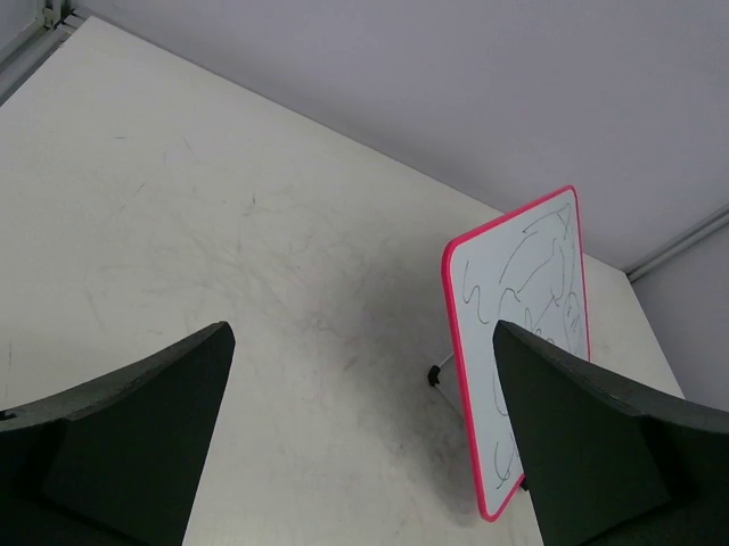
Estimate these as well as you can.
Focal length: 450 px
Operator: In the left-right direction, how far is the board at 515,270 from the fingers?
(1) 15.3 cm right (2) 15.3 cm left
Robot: (1)
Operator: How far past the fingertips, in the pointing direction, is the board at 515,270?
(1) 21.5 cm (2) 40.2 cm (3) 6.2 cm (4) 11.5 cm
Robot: (1)
